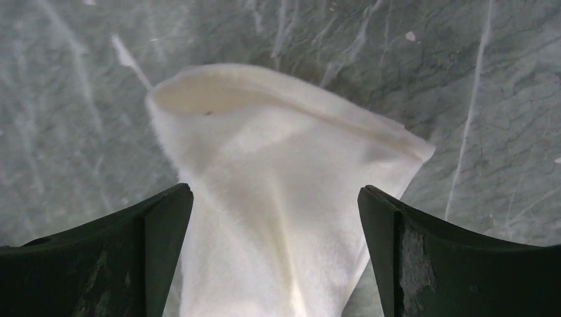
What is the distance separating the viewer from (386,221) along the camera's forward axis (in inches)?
4.35

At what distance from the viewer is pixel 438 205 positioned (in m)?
0.187

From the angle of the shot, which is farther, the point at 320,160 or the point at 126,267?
the point at 320,160

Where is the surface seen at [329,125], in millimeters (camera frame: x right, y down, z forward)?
(25, -18, 165)

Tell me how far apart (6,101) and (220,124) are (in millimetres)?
209

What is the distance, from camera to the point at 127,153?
233mm

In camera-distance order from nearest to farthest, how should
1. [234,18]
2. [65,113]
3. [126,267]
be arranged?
[126,267] < [234,18] < [65,113]

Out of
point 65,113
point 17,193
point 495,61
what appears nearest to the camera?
point 495,61

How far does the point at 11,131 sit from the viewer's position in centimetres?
25.5

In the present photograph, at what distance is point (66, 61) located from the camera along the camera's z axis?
0.205 meters

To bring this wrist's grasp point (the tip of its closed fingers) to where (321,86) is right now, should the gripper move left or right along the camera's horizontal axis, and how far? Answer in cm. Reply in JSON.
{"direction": "right", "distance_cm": 2.7}

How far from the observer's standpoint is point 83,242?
75mm

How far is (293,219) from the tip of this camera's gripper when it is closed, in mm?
58

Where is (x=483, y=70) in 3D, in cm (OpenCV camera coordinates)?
(10.1, -4.4, 14.5)

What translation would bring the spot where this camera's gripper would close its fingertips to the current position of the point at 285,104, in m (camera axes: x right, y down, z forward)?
(0.006, -0.049, 0.014)

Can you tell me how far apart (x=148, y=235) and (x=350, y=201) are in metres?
0.123

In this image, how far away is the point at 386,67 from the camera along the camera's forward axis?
15.6 centimetres

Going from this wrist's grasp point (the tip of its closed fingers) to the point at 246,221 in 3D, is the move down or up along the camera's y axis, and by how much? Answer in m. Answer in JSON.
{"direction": "down", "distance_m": 0.027}

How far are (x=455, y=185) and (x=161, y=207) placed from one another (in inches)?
6.62

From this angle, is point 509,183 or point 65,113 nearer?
point 509,183

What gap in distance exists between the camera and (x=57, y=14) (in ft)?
0.619

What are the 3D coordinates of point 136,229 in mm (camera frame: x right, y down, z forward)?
(-51, 25, 97)

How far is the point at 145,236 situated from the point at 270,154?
0.304ft

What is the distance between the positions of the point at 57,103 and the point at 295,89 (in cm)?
19.9

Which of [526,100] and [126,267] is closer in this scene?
[126,267]

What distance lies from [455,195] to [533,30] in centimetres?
9.7

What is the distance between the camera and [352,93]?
6.57 inches
